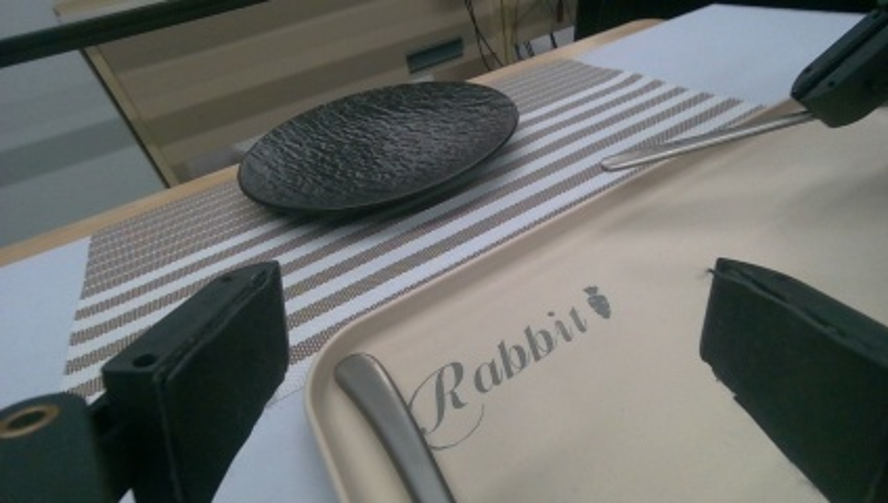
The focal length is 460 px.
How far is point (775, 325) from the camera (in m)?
0.076
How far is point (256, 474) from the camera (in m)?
0.163
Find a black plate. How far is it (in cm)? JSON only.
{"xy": [378, 147], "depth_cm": 35.0}
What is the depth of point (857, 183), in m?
0.232
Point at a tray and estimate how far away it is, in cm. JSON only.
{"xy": [629, 399], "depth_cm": 16.0}
